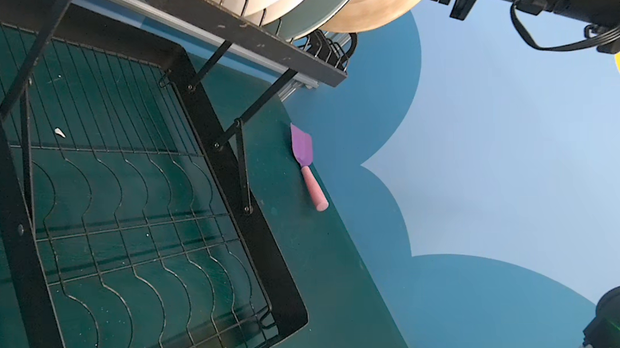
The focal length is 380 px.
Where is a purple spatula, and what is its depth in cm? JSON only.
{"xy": [303, 142], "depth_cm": 80.2}
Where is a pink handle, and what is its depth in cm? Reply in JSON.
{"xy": [310, 179], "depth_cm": 74.5}
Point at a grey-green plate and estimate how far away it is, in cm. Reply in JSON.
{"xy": [303, 20], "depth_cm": 28.4}
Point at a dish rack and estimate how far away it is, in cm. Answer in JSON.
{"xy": [157, 294], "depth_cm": 39.9}
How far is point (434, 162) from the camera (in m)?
0.750
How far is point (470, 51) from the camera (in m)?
0.713
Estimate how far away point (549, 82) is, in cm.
65.1
